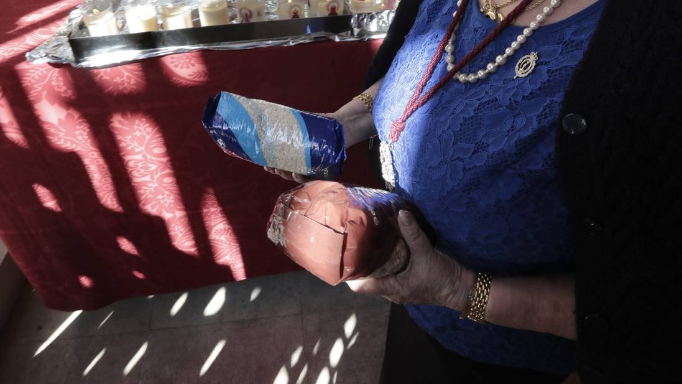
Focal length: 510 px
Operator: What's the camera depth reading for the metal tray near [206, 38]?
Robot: 86.7 cm
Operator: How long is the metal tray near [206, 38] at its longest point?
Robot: 46.6 cm
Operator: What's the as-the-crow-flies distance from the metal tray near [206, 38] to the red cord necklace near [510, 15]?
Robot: 52.4 cm
